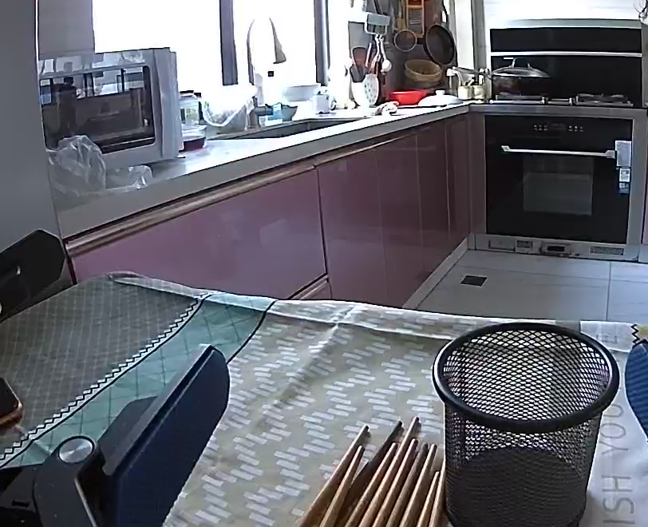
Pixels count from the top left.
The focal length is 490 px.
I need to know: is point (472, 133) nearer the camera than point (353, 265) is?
No.

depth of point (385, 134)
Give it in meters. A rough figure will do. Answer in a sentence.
The distance from the camera to point (385, 134) comes out to 1.6m.

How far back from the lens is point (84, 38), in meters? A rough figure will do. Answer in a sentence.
The distance between the lens and point (84, 38) is 1.2m.

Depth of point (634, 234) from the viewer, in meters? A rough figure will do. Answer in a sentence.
The distance between the lens and point (634, 234) is 2.1m.

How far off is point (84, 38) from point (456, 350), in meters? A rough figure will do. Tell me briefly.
Straight-line distance, point (456, 350) to point (84, 38): 1.4m.

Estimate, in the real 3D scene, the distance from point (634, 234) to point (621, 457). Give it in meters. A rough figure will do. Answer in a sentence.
The segment joining point (634, 234) and point (621, 457) has a length of 2.3m.

